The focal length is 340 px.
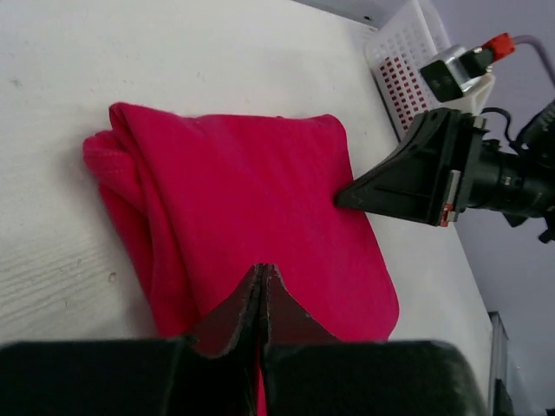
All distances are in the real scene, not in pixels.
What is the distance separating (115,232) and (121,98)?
0.083 meters

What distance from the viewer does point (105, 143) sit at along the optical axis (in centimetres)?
16.9

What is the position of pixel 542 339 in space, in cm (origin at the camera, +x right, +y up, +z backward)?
(60.3, -29.9, -77.7)

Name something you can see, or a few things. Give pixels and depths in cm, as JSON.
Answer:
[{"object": "basket", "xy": [402, 61], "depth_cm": 52.1}, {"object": "red t-shirt", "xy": [261, 199], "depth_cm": 22.8}]

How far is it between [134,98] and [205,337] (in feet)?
0.602

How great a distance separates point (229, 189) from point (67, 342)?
0.176 meters

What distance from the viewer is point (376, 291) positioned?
1.054ft

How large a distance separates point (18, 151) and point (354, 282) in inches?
9.81

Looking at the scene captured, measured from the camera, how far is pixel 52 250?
0.155 metres

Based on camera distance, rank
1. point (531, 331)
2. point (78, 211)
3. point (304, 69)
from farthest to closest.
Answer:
point (531, 331) > point (304, 69) > point (78, 211)

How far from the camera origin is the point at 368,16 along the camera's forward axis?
0.640 metres

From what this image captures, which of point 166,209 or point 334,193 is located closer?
point 166,209

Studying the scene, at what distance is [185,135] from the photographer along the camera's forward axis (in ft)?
0.625

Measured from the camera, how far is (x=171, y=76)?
236 mm

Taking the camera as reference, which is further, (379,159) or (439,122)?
(379,159)

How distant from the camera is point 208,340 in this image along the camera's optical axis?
7.0 centimetres

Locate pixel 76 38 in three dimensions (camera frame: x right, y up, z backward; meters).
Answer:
(-0.118, 0.098, -0.190)

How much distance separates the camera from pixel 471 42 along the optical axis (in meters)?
0.670
